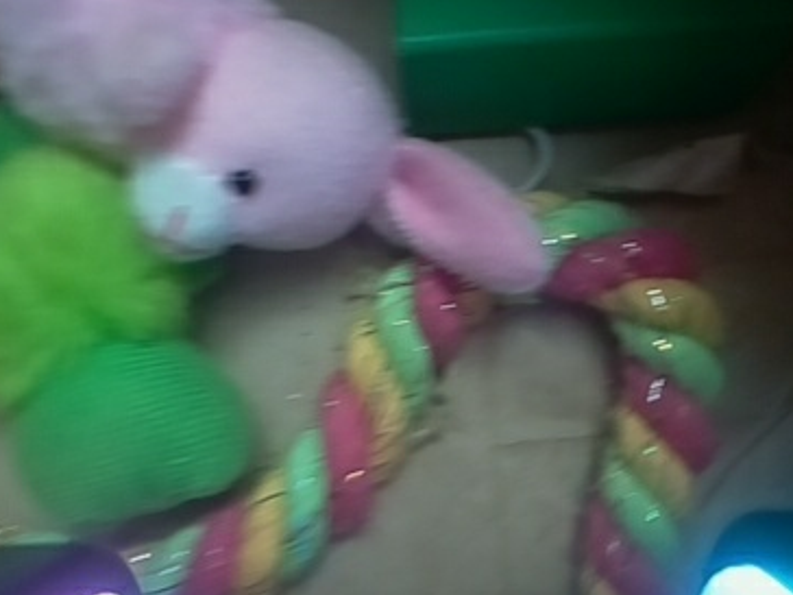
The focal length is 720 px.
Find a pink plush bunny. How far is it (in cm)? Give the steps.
Position in the image: (125, 35)
Endpoints: (148, 232), (285, 20)
Span in the image = sqrt((285 - 148)^2 + (232 - 20)^2) = 252 px
Real span ≈ 3.4 cm
Distance from the camera = focal length * real span / span in the image = 720 * 3.4 / 252 = 9.7 cm
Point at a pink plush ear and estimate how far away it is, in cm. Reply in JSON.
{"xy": [449, 210], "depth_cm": 10.3}
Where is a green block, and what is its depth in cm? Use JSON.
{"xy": [652, 35], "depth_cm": 10.1}
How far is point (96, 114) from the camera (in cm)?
9.5
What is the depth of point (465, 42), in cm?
10.1
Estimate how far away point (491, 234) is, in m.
0.099
